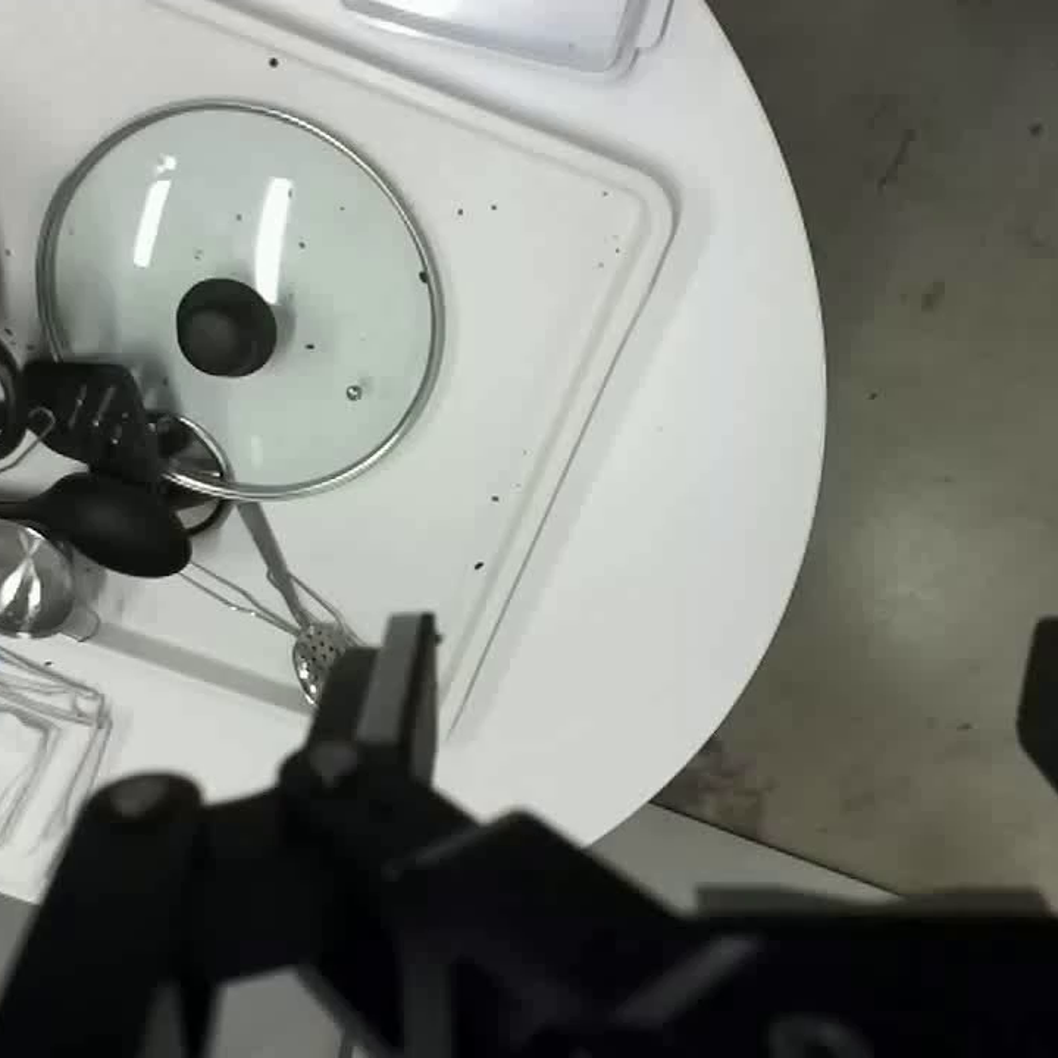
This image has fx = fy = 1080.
Input: Viewed in portrait after a clockwise quarter-turn, does the lid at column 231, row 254 lie toward the top or bottom?
Output: top
Input: Compared with the left side of the image, does the right side show less or more of the black knob?
Output: less
